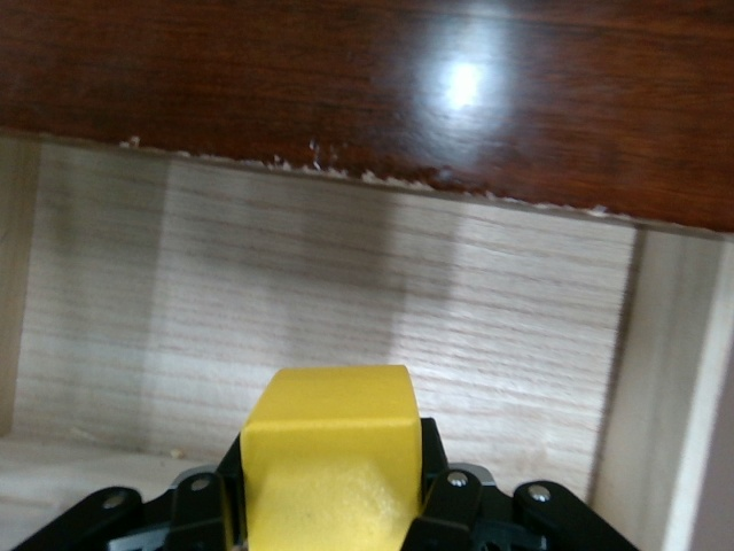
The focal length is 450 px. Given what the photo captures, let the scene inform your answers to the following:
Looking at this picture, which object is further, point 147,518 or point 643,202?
point 643,202

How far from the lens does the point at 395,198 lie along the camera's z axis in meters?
0.219

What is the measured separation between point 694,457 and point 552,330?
7.5 cm

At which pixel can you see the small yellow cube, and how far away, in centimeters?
(333, 441), 12.2 centimeters

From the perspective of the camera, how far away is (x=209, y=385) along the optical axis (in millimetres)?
222

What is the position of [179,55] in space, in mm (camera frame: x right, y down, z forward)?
(-56, -66, 130)

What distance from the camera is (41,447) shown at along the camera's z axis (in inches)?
8.49

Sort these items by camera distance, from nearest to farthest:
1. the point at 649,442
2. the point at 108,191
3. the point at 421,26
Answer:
the point at 421,26
the point at 649,442
the point at 108,191

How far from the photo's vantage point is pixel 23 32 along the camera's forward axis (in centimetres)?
13.1

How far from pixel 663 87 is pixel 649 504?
16.5 centimetres

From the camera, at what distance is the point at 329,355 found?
0.221 meters

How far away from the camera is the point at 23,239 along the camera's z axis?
0.216 meters

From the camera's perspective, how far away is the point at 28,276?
8.64 inches

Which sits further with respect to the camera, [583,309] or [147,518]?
[583,309]

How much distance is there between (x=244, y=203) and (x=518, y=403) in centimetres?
16.9

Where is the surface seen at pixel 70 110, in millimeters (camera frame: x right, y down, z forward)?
(-89, -49, 130)

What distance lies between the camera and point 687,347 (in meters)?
0.180
